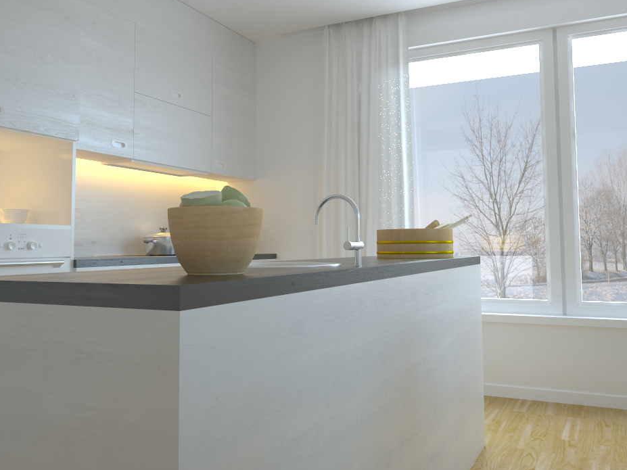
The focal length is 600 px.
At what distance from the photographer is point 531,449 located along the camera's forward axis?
3004mm

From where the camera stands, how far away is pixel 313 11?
425cm

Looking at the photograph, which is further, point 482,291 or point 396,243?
point 482,291

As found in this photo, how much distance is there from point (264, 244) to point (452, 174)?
5.23ft

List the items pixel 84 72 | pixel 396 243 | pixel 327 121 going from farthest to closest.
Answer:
pixel 327 121 → pixel 84 72 → pixel 396 243

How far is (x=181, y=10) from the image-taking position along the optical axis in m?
4.07

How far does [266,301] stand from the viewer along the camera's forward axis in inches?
46.2

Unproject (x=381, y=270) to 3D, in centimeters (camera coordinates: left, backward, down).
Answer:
(-20, -176, 10)

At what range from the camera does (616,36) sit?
381 centimetres

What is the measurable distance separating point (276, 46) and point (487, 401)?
10.2ft

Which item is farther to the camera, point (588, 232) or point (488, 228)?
point (488, 228)

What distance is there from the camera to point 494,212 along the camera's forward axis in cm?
415

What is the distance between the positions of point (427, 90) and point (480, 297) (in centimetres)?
189

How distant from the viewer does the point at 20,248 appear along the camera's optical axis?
2755 millimetres

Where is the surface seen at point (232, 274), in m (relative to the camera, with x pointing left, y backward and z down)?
(0.17, -1.26, 0.08)

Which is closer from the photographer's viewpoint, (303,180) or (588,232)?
(588,232)

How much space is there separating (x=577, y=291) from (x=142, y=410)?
3.54m

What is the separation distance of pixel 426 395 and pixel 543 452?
1.18 m

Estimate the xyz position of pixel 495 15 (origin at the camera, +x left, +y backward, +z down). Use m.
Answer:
(-1.26, -4.06, -1.52)

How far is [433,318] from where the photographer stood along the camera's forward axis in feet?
7.42

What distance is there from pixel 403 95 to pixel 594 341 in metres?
2.09

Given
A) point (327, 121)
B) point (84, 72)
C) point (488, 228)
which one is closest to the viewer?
point (84, 72)

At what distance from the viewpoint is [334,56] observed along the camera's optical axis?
4544 millimetres
